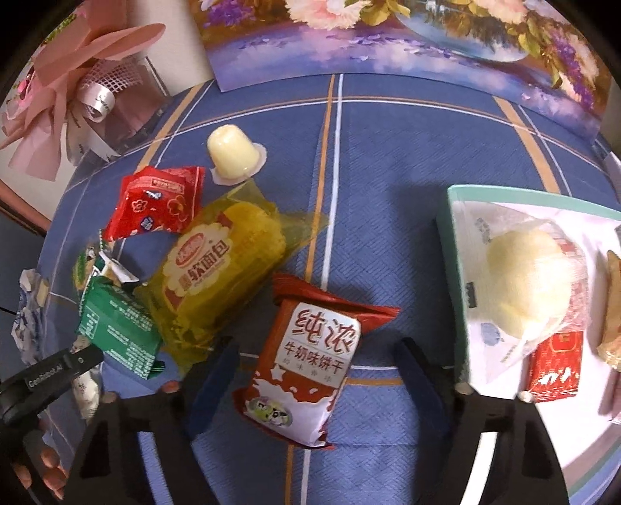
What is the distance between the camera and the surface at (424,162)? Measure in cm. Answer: About 14.7 cm.
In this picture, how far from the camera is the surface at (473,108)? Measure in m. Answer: About 0.161 m.
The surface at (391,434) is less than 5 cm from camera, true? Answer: No.
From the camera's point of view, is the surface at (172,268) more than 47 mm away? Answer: Yes.
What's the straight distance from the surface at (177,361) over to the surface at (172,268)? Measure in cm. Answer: About 4.9 cm.
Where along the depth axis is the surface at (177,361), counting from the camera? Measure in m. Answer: About 0.104 m.
